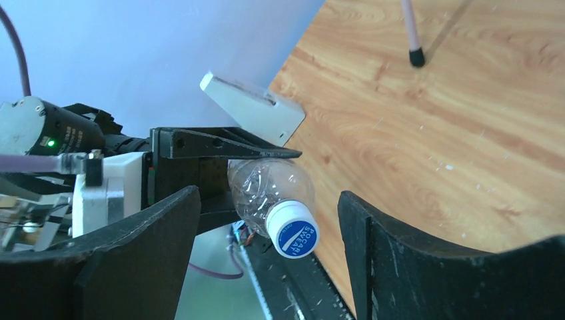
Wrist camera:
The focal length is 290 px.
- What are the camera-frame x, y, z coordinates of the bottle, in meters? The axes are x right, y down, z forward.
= (-0.006, 0.020, 0.208)
